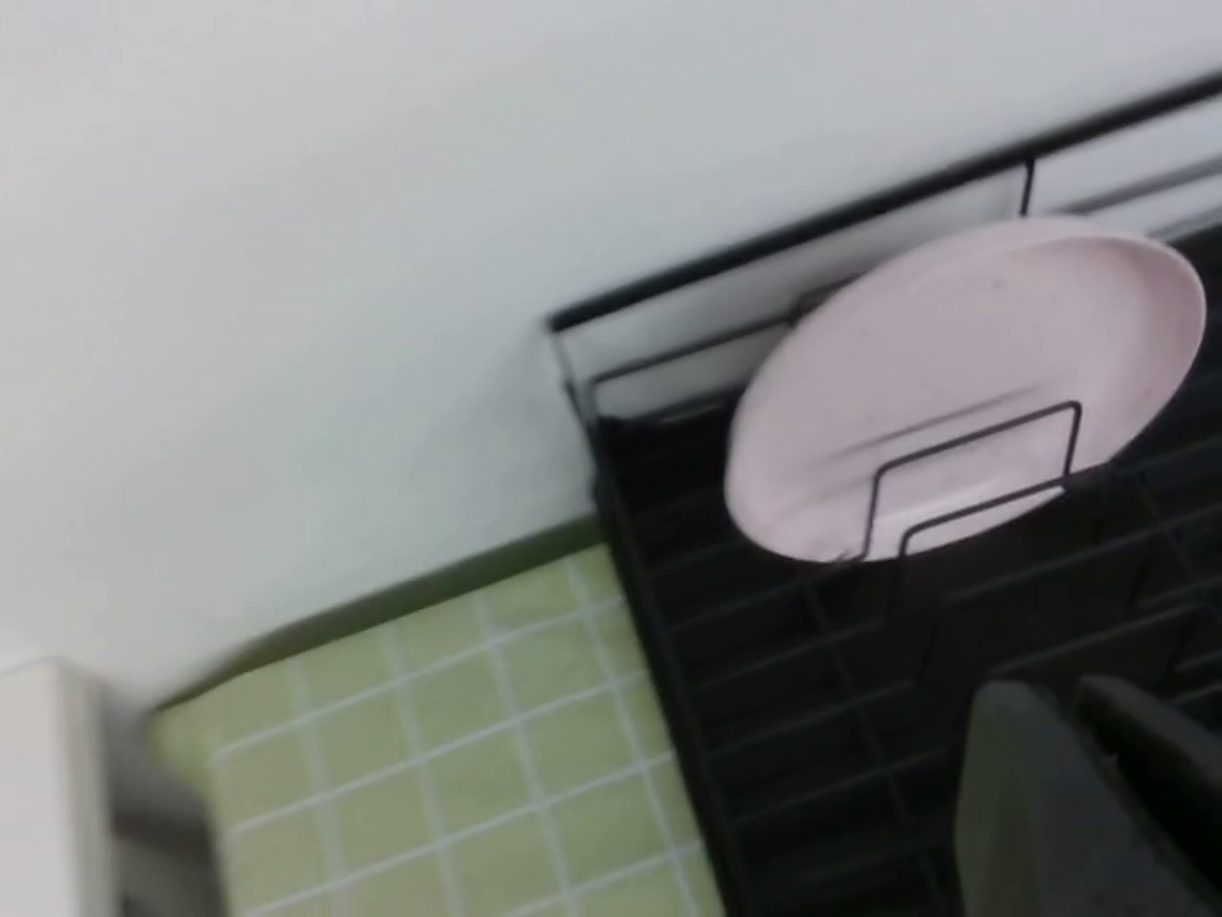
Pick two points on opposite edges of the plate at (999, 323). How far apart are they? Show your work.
Actual size ≈ 18.1 cm
Opposite edges: (725, 483), (1194, 273)
Size in the image = √((1194 − 725)² + (483 − 273)²) = 514 px
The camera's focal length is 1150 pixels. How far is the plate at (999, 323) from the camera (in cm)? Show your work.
Distance from the camera = focal length × actual size ÷ size in the image = 1150 × 18.1 ÷ 514 = 40.5 cm
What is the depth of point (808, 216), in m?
0.459
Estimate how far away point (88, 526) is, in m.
0.511
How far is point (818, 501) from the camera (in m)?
0.496
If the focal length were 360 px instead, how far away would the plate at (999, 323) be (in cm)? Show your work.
Distance from the camera = focal length × actual size ÷ size in the image = 360 × 18.1 ÷ 514 = 12.7 cm
